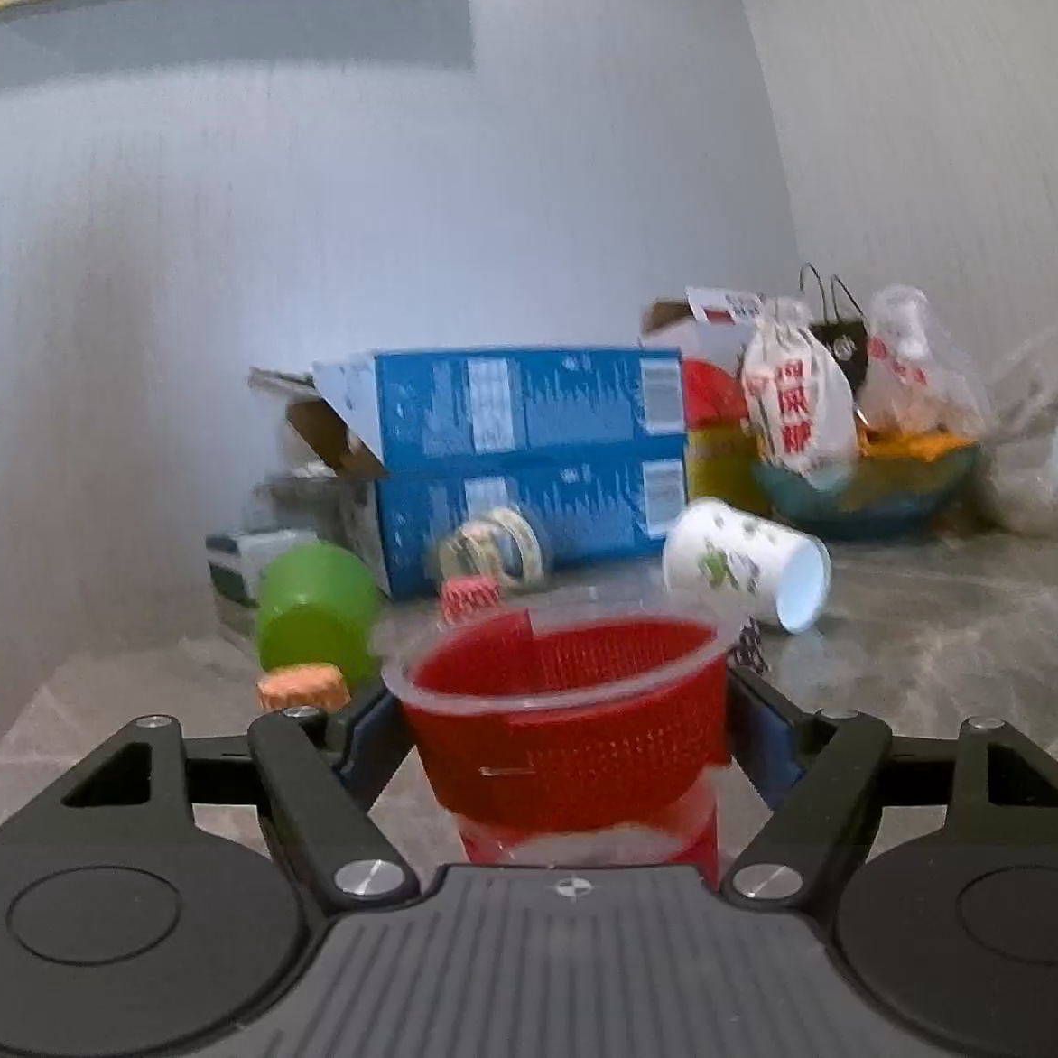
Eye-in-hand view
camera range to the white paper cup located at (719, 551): 36 cm
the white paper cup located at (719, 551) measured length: 10 cm
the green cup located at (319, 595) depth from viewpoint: 31 cm
